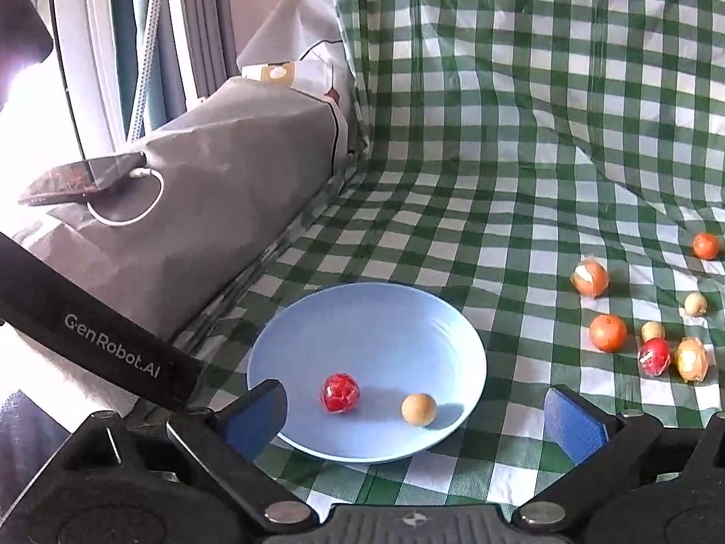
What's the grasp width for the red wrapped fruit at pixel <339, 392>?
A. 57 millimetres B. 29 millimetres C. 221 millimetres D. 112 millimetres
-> B
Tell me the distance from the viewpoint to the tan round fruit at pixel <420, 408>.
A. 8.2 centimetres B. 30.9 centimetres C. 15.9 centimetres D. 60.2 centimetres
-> B
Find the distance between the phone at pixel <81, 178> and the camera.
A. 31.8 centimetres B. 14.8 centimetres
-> A
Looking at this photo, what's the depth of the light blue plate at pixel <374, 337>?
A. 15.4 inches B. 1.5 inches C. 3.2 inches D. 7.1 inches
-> A
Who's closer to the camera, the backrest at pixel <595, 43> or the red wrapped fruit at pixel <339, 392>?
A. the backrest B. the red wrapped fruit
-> B
